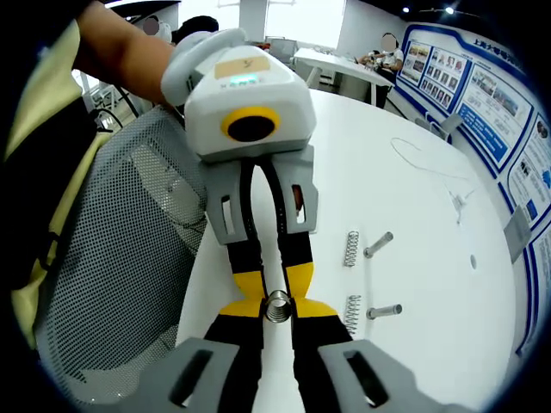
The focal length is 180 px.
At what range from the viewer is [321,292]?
207 mm

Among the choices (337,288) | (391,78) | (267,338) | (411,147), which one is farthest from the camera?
(391,78)

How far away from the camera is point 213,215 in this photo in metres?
0.12

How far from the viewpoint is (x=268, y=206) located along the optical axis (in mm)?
272

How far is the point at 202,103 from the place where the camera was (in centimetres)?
5.9

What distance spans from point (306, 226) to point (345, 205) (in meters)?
0.19

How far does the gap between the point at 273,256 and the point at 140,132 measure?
23.2cm

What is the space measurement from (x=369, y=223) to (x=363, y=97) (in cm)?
259.7

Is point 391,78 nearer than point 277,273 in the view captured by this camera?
No

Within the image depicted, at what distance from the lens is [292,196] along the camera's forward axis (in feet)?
0.40

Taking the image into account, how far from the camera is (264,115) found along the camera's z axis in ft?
0.23

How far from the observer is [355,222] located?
0.27m

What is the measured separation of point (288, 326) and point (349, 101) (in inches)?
29.85

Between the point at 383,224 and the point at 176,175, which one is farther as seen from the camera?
the point at 383,224

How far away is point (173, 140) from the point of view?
202 millimetres

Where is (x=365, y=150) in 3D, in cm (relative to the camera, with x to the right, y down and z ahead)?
(21.1, -15.6, 39.1)

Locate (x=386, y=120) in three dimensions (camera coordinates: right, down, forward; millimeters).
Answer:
(408, -354, 540)
